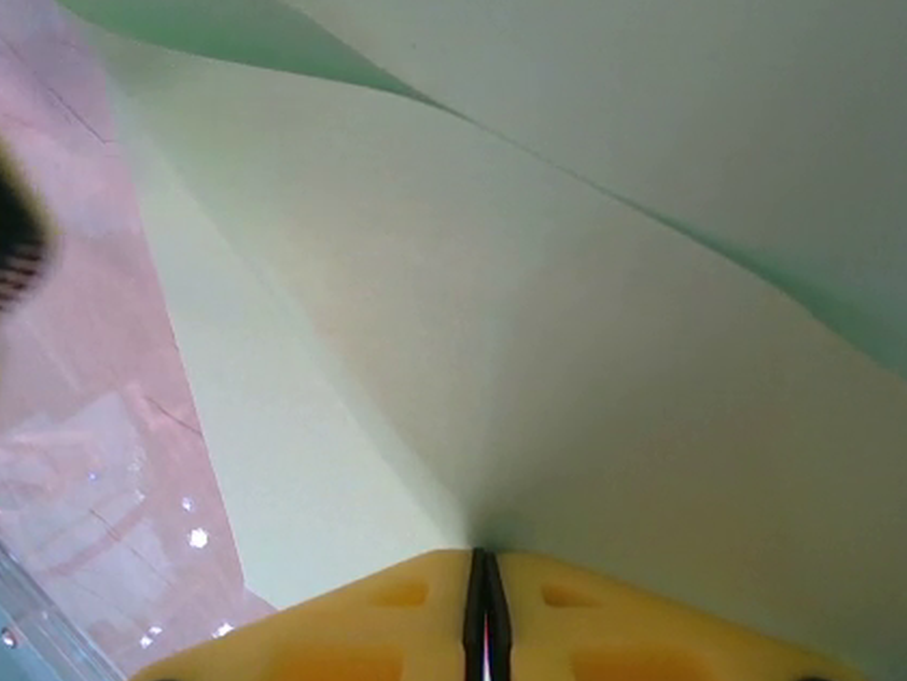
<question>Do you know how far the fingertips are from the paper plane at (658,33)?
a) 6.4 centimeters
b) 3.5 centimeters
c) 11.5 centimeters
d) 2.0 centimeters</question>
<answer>a)</answer>
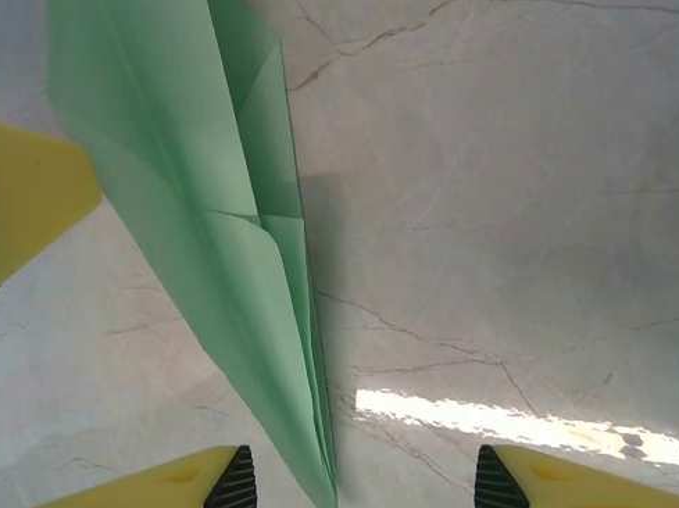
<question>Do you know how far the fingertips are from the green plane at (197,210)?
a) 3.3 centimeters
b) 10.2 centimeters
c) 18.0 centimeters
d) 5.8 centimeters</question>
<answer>b)</answer>
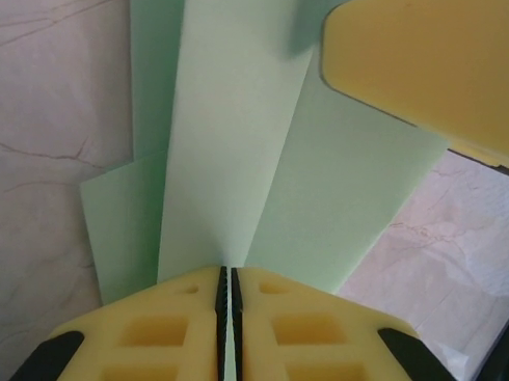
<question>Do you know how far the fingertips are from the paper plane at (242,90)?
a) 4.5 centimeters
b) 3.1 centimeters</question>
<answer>a)</answer>
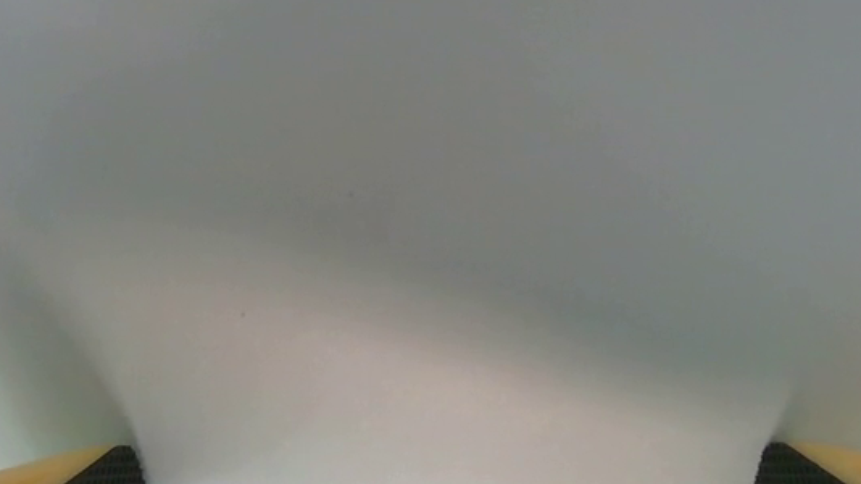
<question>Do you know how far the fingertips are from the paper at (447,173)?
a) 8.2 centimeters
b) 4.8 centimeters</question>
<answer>b)</answer>
